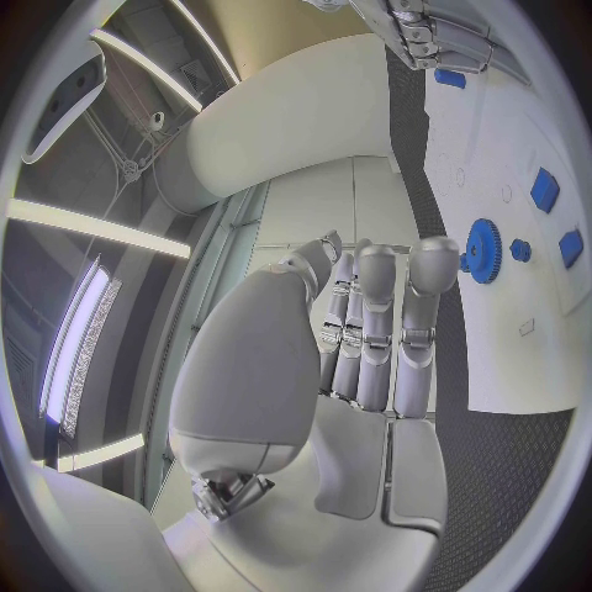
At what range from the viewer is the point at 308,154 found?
1177 millimetres

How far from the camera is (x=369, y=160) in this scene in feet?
4.225

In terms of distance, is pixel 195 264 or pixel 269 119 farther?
pixel 195 264

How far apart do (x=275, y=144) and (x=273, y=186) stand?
50.9 cm

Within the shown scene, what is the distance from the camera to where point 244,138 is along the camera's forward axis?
1.041m

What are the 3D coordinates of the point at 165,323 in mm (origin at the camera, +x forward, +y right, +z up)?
(1095, -1075, -169)

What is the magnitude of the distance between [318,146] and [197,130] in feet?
3.204

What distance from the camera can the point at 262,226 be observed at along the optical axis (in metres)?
1.433

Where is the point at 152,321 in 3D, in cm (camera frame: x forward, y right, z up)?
(112.9, -128.4, -16.6)

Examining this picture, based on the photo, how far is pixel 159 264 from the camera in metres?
1.260

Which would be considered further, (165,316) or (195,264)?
(195,264)

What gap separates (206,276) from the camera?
163.4 cm

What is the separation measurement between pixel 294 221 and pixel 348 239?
0.475 meters

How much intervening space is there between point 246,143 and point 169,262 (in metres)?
1.145

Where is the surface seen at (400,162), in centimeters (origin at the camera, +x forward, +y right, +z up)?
(40.6, 31.7, 34.1)

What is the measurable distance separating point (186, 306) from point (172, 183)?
40.24 inches

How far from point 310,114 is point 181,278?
4.839ft

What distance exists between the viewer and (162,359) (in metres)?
1.060

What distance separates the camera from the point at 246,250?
68.05 inches

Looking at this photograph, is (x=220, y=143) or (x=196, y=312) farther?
(x=196, y=312)

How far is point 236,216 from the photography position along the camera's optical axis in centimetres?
209.3
